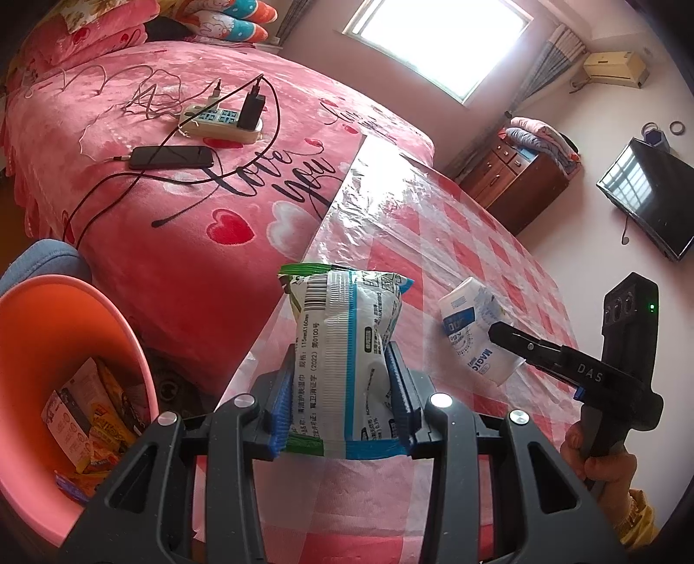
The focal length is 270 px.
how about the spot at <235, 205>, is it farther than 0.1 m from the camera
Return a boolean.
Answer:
true
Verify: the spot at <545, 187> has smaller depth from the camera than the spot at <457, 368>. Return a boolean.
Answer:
false
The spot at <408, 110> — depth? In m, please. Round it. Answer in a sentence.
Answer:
It's 2.14 m away.
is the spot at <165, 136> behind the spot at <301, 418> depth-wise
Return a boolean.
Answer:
true
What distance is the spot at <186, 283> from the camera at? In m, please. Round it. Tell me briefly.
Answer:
0.24 m.
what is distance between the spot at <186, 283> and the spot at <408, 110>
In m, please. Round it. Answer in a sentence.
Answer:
My estimate is 2.66 m.
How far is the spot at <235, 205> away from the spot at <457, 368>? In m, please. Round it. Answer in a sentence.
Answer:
I'd say 0.30 m.
